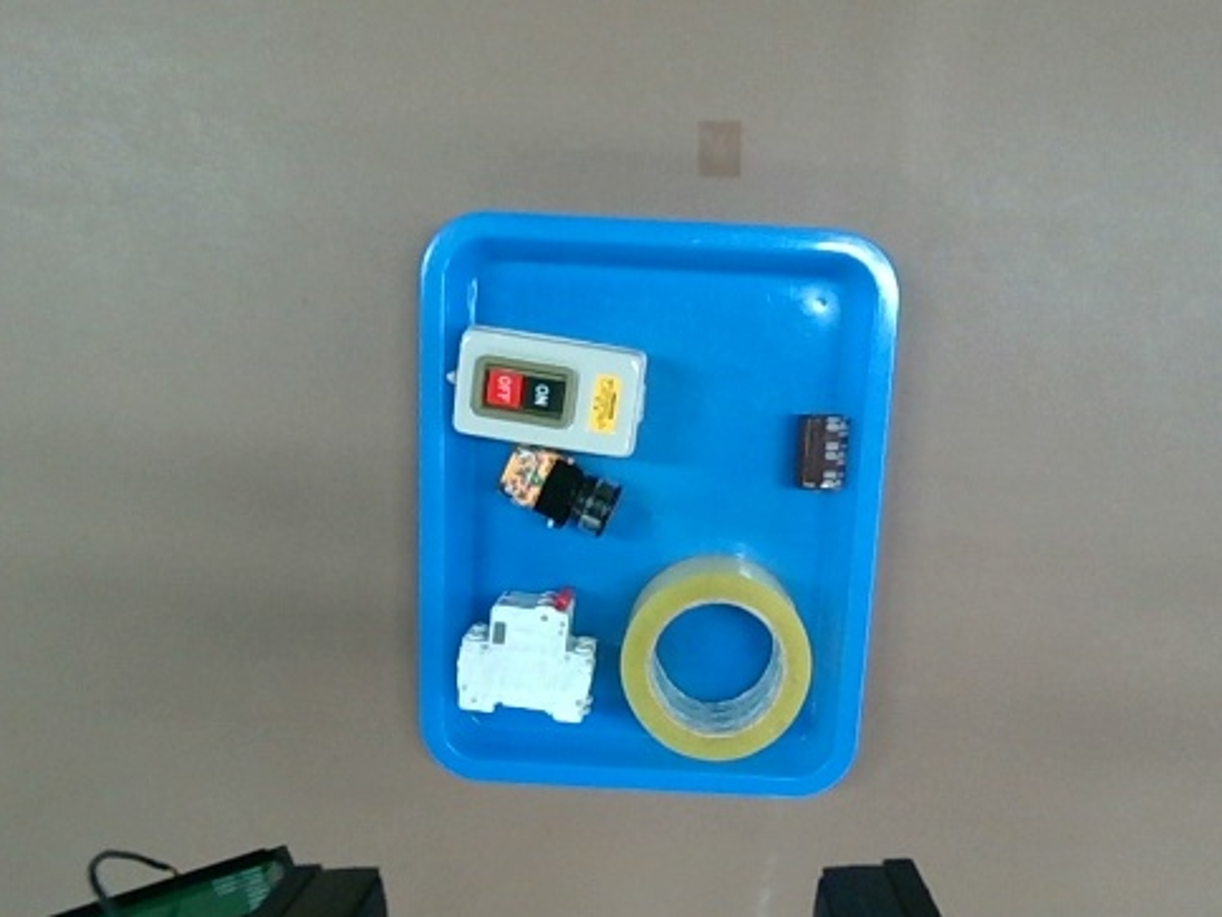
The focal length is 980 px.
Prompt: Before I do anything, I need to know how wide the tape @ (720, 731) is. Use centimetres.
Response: The real-world width of the tape @ (720, 731) is close to 10.7 cm.

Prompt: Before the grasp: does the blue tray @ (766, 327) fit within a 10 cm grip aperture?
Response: No

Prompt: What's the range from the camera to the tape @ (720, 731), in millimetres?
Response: In camera coordinates, the tape @ (720, 731) has a depth of 575 mm.

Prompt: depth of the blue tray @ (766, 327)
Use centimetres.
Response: The depth of the blue tray @ (766, 327) is 56.3 cm.

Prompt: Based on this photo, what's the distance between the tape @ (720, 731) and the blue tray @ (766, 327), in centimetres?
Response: Going straight from the tape @ (720, 731) to the blue tray @ (766, 327) covers 23.6 cm.

